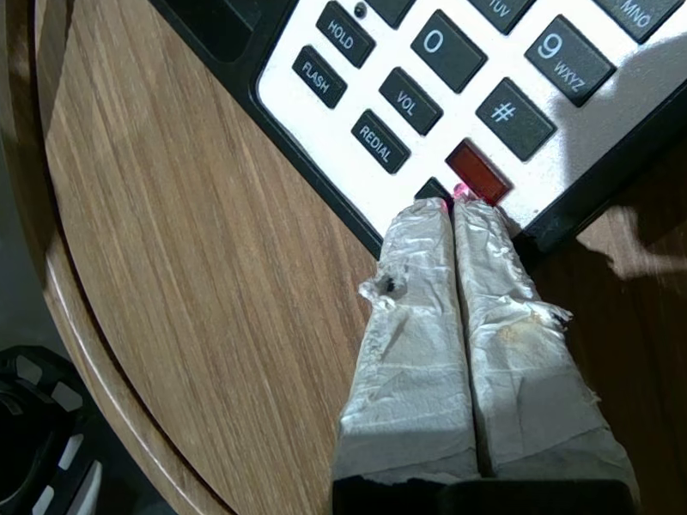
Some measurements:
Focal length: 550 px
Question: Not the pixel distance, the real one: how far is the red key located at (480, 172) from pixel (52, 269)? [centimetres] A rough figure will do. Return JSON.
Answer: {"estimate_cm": 21}

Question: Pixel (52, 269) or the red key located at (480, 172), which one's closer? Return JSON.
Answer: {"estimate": "red key located at (480, 172)"}

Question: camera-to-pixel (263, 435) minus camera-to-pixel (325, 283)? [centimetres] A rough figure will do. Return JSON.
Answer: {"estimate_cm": 3}

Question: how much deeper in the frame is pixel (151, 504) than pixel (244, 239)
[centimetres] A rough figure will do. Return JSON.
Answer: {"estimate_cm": 26}

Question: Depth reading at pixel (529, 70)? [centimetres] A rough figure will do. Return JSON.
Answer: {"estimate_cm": 10}

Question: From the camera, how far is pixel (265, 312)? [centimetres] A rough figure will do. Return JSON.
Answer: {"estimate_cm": 20}

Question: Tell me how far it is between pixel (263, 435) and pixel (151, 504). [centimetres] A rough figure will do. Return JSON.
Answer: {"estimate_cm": 30}

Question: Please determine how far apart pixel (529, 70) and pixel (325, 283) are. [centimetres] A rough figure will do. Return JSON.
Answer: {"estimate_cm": 10}

